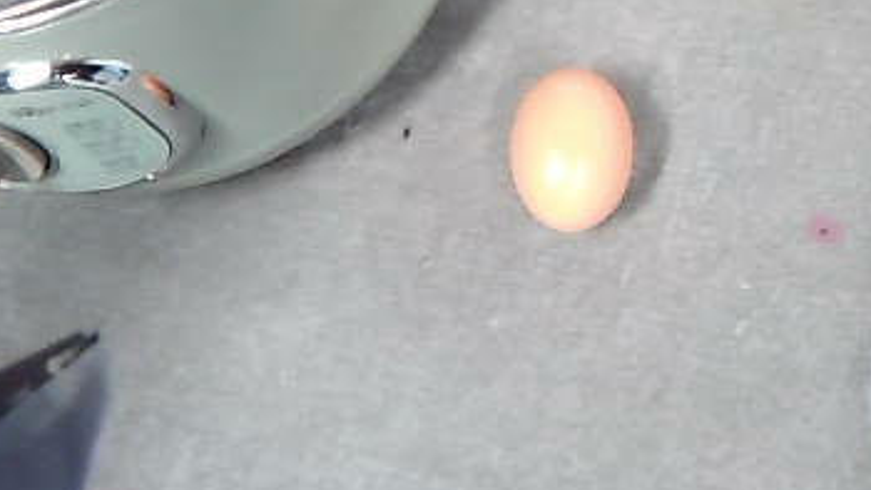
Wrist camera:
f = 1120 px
Is the egg inside 420 millimetres of the manipulator's finger tips? Answer in JSON.

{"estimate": true}

